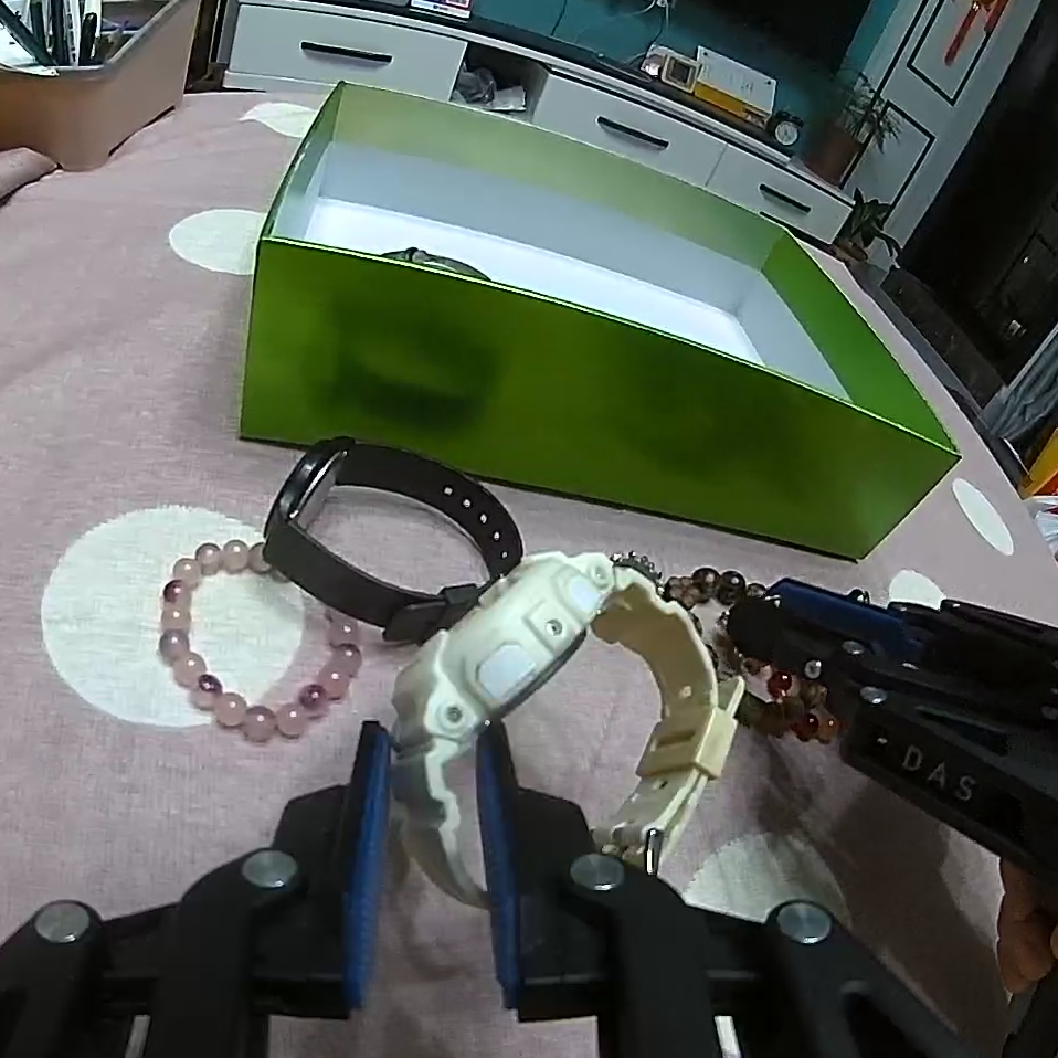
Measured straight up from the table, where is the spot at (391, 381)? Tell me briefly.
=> It's 3.3 cm up.
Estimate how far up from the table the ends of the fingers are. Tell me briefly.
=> I'd estimate 3.5 cm.
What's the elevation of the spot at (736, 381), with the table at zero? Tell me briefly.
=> It's 6.5 cm up.
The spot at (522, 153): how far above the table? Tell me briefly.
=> Its height is 5.3 cm.
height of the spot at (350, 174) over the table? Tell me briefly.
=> Its height is 1.7 cm.
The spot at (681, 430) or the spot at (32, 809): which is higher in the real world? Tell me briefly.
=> The spot at (681, 430) is higher.
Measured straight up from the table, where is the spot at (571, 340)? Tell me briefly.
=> It's 6.1 cm up.
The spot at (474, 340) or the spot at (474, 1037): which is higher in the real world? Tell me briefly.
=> The spot at (474, 340) is higher.
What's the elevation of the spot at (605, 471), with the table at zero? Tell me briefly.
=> Its height is 1.5 cm.
